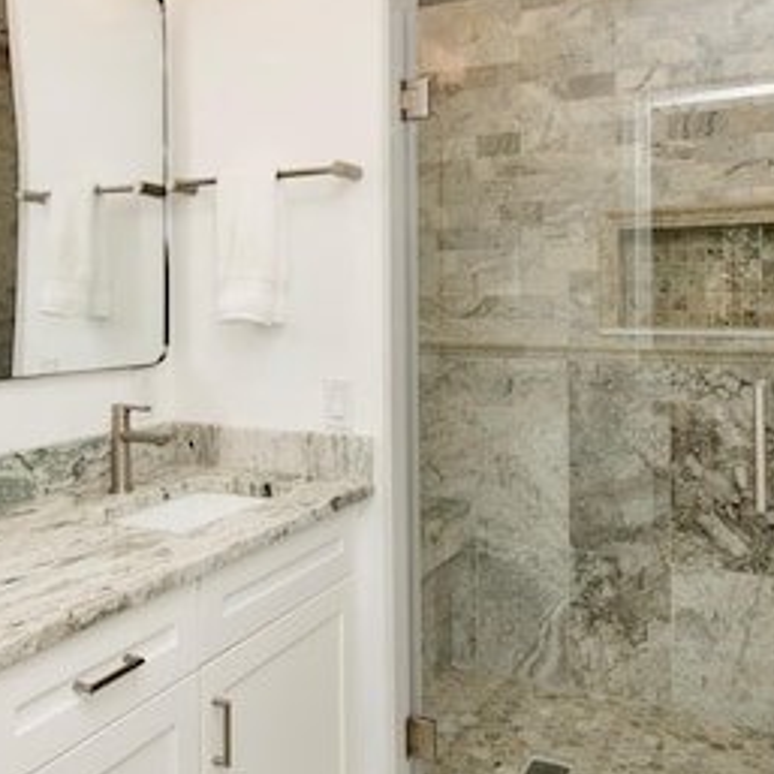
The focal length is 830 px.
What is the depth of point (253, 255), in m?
1.999
